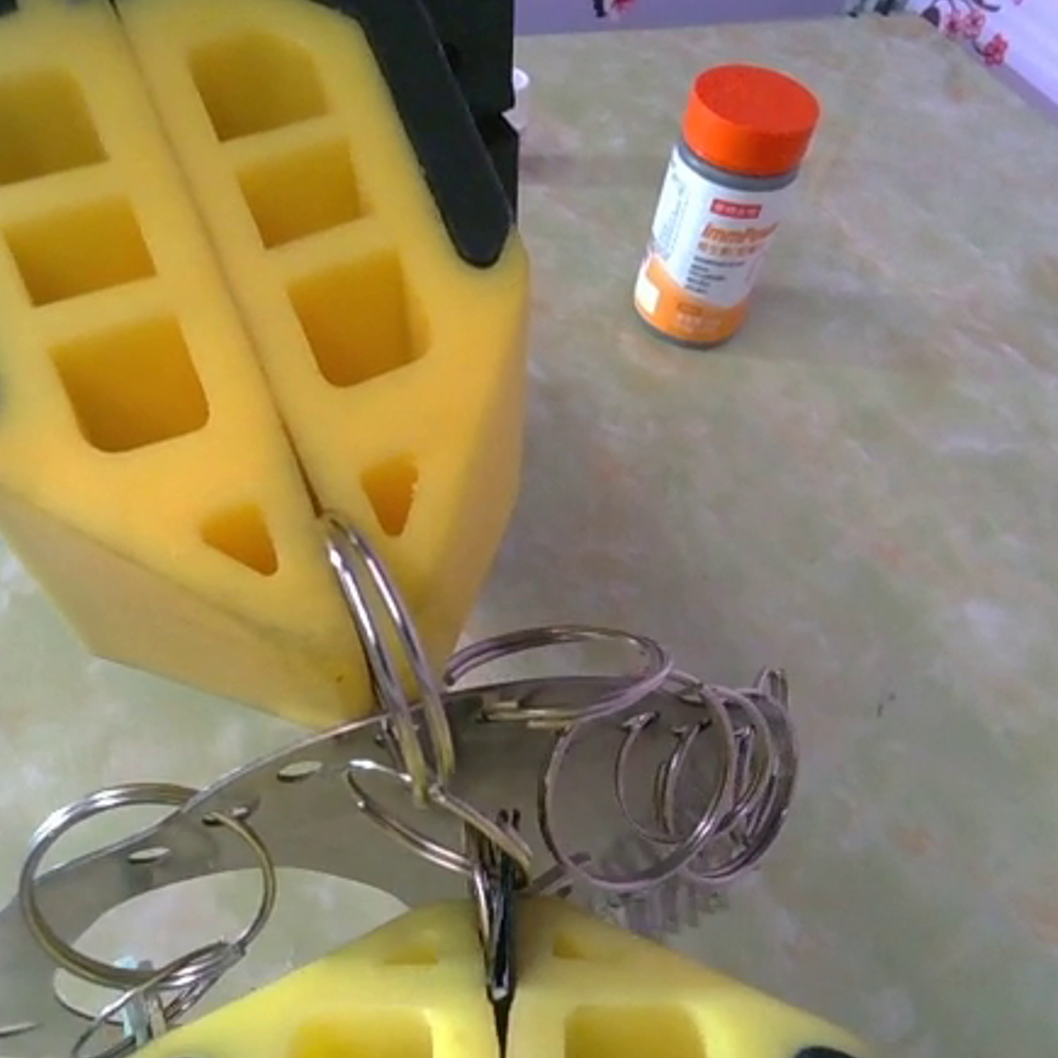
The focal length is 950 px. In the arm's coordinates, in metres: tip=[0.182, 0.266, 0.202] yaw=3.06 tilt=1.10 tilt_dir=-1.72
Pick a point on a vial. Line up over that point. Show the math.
Vial: at (726, 169)
Going straight down, the gripper lands: below the image
Error right in the image ≈ 0.109 m
Error up in the image ≈ 0.328 m
Image right, in the arm's axes = (cos(yaw), sin(yaw)) = (cos(3.06), sin(3.06)) = (-0.997, 0.082)
Image up, in the arm's axes = (-sin(yaw), cos(yaw)) = (-0.082, -0.997)
Move = error right × image right + error up × image up = 0.109 × (-0.997, 0.082) + 0.328 × (-0.082, -0.997) = (-0.136, -0.318) m
Goal = tip + move = (0.182, 0.266) + (-0.136, -0.318) = (0.046, -0.052) m
Length of the move = √((-0.136)² + (-0.318)²) = 0.346 m
Lined up to begin with (within 0.02 m)? 0.346 ≥ 0.02, so no
